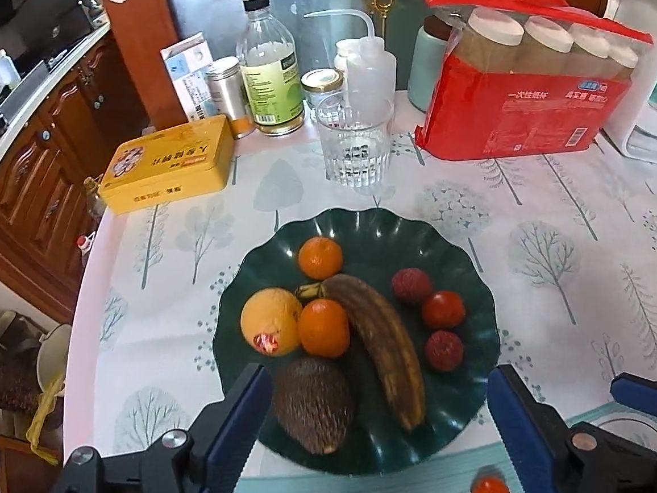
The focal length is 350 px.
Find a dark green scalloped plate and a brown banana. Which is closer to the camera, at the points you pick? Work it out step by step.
Dark green scalloped plate: pixel (377, 234), depth: about 34.0 cm
Brown banana: pixel (383, 342), depth: about 26.3 cm
Comparison: 26.3 < 34.0
Answer: brown banana
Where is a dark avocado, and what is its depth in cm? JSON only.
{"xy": [312, 402], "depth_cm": 21.9}
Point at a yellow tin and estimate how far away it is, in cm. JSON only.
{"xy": [169, 164], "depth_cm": 35.5}
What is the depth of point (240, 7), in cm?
35.6
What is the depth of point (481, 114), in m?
0.338
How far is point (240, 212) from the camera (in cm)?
37.6
